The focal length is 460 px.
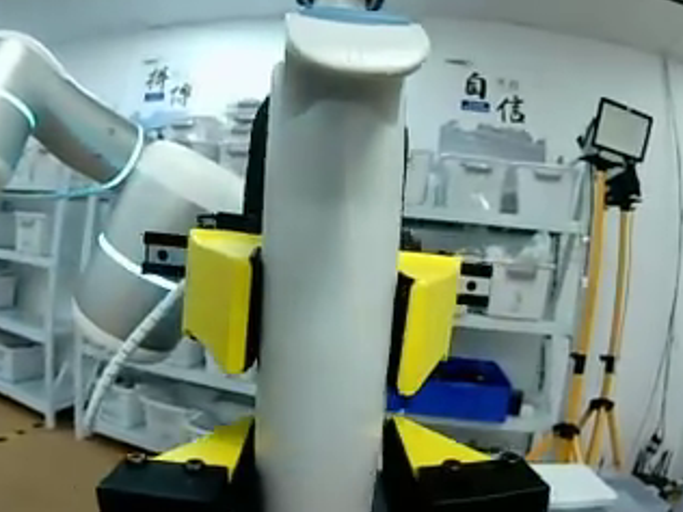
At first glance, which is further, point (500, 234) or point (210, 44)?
point (210, 44)

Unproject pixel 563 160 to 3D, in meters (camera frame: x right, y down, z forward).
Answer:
(1.207, -0.515, 2.242)

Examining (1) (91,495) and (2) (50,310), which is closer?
(1) (91,495)

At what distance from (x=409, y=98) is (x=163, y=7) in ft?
5.590

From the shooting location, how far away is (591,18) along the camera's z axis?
207.2 centimetres

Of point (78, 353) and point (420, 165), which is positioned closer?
point (420, 165)

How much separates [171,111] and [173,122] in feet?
2.205

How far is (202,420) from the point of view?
1.918 m

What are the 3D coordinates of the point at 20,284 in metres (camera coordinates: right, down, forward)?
(-2.334, 0.206, 2.729)

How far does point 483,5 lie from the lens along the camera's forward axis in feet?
7.269

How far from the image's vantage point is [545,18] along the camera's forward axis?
2191 mm

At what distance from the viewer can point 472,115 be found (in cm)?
235.1

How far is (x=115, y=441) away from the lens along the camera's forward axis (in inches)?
83.36

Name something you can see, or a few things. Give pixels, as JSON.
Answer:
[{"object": "pipette", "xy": [323, 338]}]

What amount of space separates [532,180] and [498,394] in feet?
2.905

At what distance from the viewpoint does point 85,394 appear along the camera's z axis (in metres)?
2.179

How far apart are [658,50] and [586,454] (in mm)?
2404

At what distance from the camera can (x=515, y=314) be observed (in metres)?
1.719
